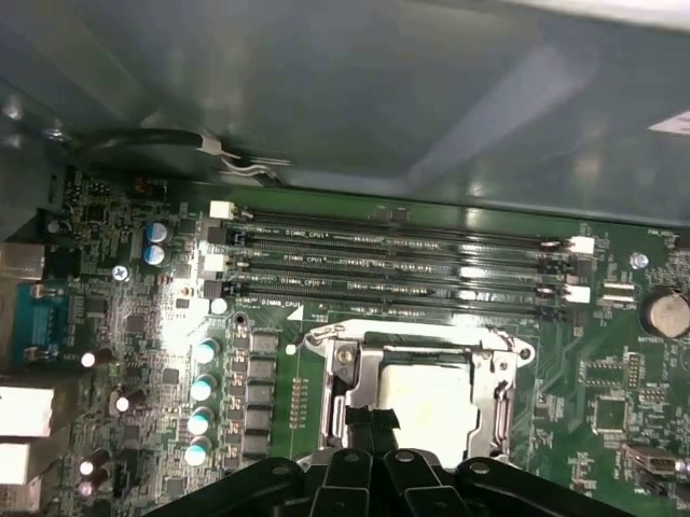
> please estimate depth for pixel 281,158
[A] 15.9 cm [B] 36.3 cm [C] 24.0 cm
A
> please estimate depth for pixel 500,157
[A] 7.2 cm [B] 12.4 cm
B
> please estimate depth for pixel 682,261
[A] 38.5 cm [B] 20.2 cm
B
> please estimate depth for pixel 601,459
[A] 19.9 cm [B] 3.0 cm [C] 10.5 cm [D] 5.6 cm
A
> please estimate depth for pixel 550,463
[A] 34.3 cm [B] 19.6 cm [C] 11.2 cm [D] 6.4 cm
B
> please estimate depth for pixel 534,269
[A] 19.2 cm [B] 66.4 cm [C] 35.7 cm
A
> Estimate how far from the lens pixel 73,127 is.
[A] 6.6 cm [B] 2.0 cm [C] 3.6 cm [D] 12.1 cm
D
